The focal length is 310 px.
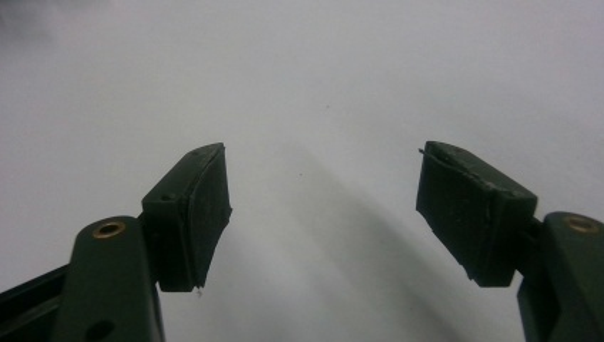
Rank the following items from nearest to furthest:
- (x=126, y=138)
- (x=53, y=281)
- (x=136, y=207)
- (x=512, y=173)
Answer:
(x=53, y=281)
(x=512, y=173)
(x=136, y=207)
(x=126, y=138)

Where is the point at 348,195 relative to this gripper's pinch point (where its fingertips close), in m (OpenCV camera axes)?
(0.012, 0.005, 0.027)

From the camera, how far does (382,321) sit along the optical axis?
11.2 centimetres

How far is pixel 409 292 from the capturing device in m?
0.116

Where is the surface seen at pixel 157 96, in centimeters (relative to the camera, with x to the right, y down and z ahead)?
(-9.1, -4.7, 19.5)

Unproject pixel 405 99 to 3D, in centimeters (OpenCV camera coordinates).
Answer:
(5.4, -3.7, 16.1)

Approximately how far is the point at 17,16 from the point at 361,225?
1.173 ft

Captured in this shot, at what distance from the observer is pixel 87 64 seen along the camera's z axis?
0.740 feet

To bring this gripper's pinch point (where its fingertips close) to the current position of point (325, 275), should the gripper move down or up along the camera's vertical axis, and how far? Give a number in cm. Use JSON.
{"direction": "down", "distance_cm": 3.5}

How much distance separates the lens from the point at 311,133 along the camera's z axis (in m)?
0.160

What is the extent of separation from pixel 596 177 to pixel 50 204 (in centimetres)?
25.9

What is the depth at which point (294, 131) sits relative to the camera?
6.40 inches

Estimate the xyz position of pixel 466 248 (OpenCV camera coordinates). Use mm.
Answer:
(43, 20, 80)

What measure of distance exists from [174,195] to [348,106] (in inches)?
4.54

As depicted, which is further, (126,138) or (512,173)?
(126,138)

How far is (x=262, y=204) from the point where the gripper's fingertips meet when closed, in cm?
4.3

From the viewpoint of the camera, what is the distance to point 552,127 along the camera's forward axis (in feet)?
0.454

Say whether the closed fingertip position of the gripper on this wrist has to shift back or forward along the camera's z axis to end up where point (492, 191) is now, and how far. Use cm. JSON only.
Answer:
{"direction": "back", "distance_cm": 4.2}

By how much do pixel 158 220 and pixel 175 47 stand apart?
18.4 cm

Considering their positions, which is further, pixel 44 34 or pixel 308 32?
pixel 44 34

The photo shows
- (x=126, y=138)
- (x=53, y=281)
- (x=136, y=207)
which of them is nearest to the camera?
(x=53, y=281)

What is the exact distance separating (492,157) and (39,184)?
238 mm

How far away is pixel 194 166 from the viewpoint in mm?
86

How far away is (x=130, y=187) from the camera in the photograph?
0.533ft

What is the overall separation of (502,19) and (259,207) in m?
0.173

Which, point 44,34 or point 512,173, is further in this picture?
point 44,34

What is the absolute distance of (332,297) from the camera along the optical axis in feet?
0.391
